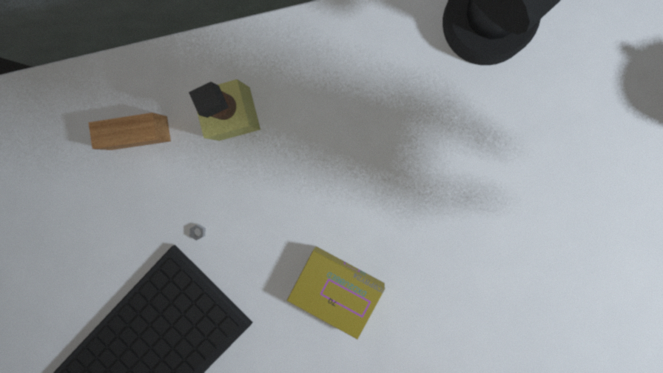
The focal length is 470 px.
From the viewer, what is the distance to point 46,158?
1.861ft

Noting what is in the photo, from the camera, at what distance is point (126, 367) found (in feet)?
1.814

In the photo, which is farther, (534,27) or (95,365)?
(95,365)

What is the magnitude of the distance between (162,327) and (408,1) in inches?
18.34

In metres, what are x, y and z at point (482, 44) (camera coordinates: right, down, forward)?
(0.155, -0.146, 0.481)

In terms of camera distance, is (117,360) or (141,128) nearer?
(141,128)

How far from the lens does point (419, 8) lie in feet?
1.704

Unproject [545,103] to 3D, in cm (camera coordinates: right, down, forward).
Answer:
(23.4, -9.0, 51.1)

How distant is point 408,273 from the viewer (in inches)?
20.98

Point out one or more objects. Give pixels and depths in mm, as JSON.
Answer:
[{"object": "box", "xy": [337, 292], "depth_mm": 511}, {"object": "block", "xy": [208, 99], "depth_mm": 444}, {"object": "nut", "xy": [193, 234], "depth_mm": 549}]

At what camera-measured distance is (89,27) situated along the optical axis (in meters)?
1.147

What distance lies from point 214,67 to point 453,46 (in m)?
0.269

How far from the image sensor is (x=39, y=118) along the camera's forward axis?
56.6cm

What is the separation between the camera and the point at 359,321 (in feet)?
1.674

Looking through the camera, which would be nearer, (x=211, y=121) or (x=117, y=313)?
(x=211, y=121)

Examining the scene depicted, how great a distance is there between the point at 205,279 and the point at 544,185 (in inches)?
15.65

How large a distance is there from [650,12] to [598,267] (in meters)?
0.279

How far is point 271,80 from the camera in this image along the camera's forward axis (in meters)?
0.538
